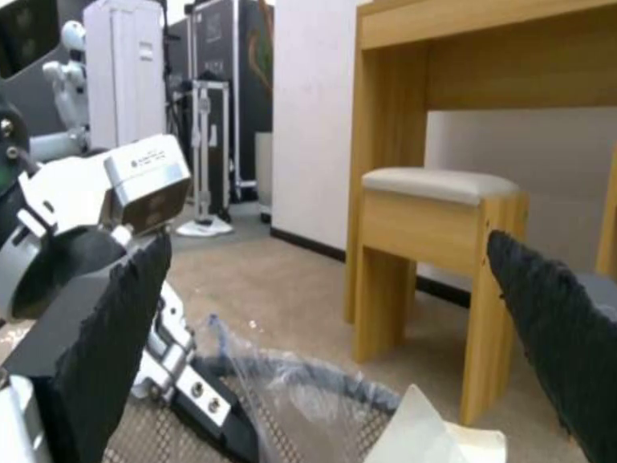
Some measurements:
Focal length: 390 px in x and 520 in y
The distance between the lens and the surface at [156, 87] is 2.4 meters.
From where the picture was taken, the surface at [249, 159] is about 3.2 meters away.
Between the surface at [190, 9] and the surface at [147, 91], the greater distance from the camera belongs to the surface at [190, 9].
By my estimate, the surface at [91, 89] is 2.5 meters from the camera.
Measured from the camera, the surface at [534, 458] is 0.8 meters away.
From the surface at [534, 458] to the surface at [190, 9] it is 3.8 meters.
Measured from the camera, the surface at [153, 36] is 2.3 meters away.
